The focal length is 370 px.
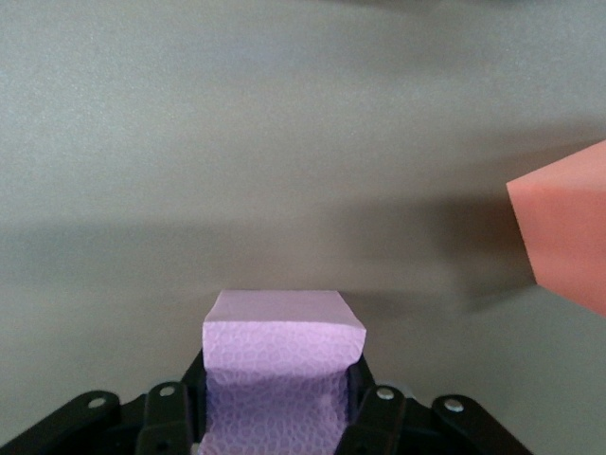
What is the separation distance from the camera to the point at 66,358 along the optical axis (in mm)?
190

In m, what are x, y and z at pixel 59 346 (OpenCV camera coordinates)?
(-0.128, 0.060, 0.189)

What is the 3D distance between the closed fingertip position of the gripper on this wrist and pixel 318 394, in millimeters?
40

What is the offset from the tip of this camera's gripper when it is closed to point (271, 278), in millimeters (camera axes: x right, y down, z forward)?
(-7, -39, 19)

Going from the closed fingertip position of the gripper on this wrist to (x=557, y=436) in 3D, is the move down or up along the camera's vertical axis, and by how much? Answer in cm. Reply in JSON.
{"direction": "down", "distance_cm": 5.7}

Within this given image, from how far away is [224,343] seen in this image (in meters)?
0.122

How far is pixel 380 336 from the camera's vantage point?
19.2 cm

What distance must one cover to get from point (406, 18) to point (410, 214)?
0.090 meters

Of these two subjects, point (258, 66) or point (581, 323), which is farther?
point (581, 323)

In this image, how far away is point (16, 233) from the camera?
177 mm

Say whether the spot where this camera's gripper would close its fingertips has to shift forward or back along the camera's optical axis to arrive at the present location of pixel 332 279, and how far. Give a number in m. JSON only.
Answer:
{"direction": "forward", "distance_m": 0.020}

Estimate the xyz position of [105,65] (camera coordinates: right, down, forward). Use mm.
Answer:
(-91, -75, 164)

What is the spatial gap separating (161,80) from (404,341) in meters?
0.176

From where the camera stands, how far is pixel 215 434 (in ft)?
0.407

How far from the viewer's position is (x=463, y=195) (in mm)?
183

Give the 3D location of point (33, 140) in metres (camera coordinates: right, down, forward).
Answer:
(-0.127, -0.042, 0.169)

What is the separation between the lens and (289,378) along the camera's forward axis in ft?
0.412

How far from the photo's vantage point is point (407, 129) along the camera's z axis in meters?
0.175

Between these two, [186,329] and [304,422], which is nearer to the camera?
[304,422]

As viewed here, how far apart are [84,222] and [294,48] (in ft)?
0.425

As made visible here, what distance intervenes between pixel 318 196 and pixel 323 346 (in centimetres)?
7.6

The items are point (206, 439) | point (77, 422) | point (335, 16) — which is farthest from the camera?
point (335, 16)

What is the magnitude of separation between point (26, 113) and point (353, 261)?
168 mm

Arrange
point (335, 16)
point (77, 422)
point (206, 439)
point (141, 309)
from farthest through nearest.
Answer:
point (141, 309) > point (335, 16) > point (206, 439) > point (77, 422)

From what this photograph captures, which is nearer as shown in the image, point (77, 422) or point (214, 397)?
point (77, 422)

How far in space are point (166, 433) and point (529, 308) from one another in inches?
7.47

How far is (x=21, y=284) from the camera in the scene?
182mm
